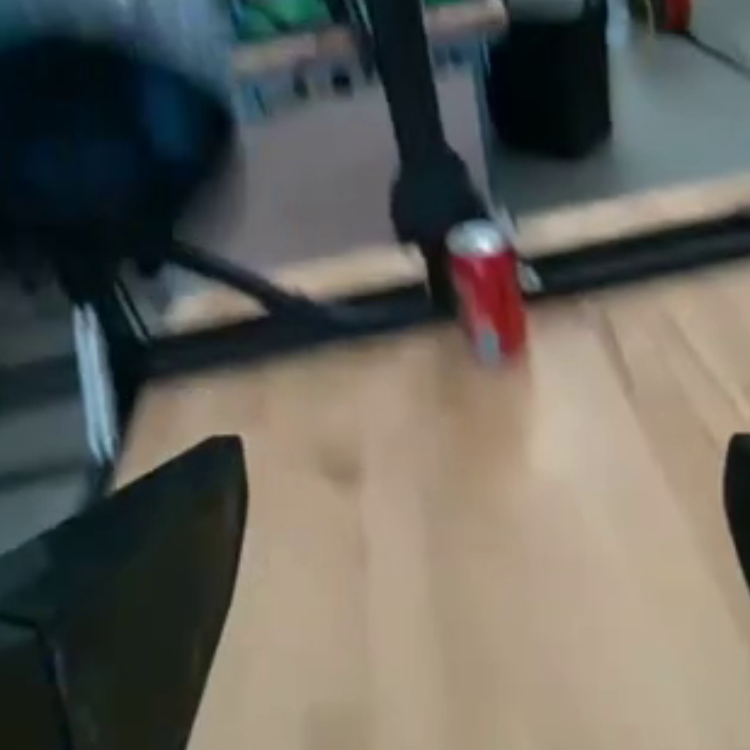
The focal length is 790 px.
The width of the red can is 5.9 cm.
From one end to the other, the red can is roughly 13.3 cm.
